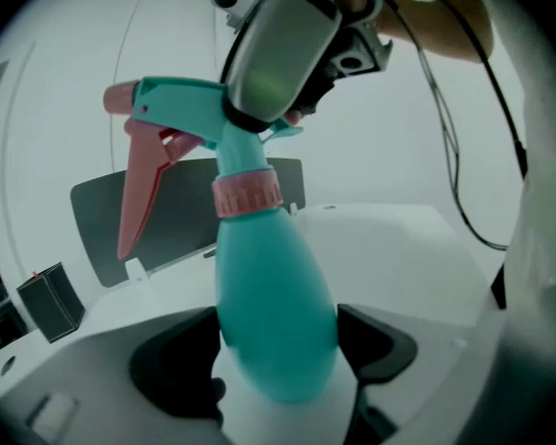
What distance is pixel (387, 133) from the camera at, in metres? 0.540 m
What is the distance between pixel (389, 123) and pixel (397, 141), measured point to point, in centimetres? 8.8 cm
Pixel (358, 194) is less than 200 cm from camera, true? yes
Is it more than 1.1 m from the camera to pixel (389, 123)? no
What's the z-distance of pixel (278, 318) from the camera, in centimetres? 5.9 cm
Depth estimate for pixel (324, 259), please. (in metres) 0.264 m
